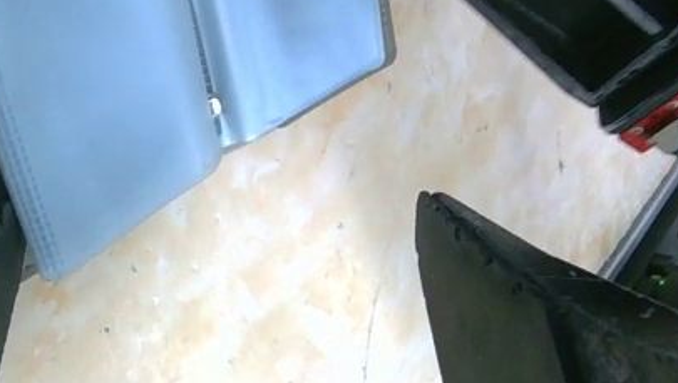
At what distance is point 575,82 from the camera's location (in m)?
0.183

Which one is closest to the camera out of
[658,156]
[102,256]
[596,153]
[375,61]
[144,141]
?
[144,141]

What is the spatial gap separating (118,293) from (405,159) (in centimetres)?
12.2

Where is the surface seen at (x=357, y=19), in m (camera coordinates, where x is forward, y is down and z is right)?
(0.214, -0.051, 0.005)

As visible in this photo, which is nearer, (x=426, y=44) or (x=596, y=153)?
(x=426, y=44)

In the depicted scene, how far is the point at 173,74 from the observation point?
162 millimetres

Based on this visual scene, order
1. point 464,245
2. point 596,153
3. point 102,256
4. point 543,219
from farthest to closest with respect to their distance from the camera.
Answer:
point 596,153 > point 543,219 > point 102,256 > point 464,245

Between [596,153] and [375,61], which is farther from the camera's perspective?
[596,153]

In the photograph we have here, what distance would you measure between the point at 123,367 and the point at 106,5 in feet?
0.320

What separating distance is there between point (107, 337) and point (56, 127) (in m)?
0.071

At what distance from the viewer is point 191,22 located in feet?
0.555

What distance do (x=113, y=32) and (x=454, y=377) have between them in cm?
9.3

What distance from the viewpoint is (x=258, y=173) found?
0.212 metres

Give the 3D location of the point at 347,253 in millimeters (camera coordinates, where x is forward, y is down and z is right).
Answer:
(251, 20, 2)

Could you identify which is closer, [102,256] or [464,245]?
[464,245]

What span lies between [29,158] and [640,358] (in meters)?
0.102

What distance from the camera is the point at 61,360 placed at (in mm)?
173

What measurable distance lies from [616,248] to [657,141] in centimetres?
27.1

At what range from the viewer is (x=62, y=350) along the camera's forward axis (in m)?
0.173

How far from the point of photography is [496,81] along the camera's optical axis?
30.5 cm

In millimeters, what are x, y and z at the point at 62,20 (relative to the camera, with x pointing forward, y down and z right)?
(131, -33, -53)

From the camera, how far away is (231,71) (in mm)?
183

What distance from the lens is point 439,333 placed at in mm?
142
